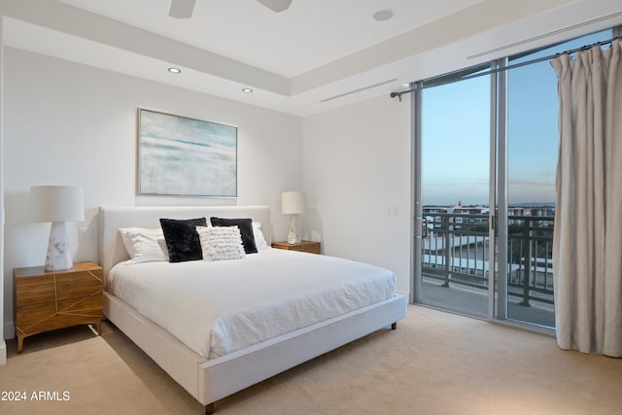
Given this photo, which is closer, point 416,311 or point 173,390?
point 173,390

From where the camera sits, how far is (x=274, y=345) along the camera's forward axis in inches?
84.7

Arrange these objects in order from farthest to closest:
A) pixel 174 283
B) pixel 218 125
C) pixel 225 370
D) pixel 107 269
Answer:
pixel 218 125 > pixel 107 269 > pixel 174 283 > pixel 225 370

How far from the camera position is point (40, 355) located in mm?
2629

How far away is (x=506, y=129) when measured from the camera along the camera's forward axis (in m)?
3.35

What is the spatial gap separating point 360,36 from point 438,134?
1.44 m

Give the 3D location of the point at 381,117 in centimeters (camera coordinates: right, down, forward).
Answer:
(87, -111, 430)

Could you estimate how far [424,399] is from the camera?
6.83 ft

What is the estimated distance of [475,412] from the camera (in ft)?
6.41

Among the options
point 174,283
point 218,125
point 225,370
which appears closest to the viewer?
point 225,370

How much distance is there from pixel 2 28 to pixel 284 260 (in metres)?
2.79

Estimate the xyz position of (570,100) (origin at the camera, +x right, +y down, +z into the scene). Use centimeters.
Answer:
(210, -87, 283)

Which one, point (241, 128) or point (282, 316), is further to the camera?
point (241, 128)

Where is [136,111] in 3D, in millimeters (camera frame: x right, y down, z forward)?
(-1821, -1004, 3648)

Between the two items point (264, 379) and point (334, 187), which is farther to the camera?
point (334, 187)

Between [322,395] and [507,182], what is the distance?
8.52 feet

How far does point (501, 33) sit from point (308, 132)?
2951 mm

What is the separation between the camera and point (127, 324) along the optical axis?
2678 millimetres

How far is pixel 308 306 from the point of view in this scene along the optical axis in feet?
7.90

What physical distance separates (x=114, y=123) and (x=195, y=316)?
2465mm

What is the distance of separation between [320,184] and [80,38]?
3188 mm

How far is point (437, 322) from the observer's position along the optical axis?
3436 mm

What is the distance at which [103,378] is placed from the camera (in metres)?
2.30
